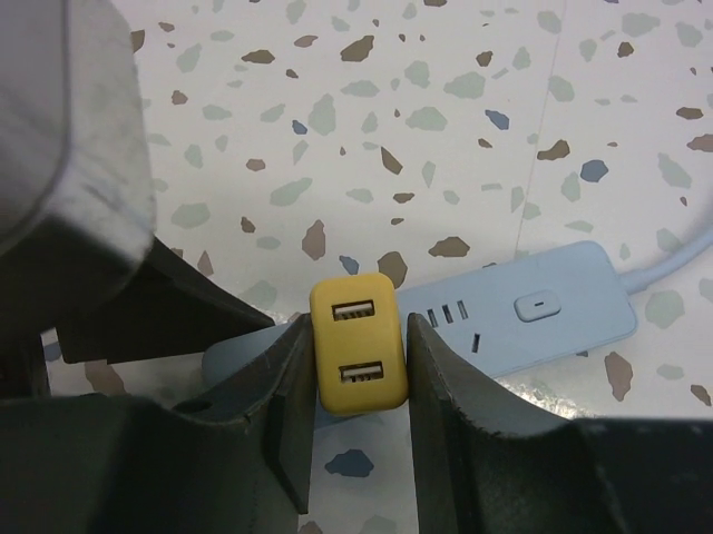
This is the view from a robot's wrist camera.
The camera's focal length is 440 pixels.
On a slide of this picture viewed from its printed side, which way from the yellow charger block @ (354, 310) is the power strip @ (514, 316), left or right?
Right.
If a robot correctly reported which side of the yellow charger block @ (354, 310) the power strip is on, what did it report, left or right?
Right.
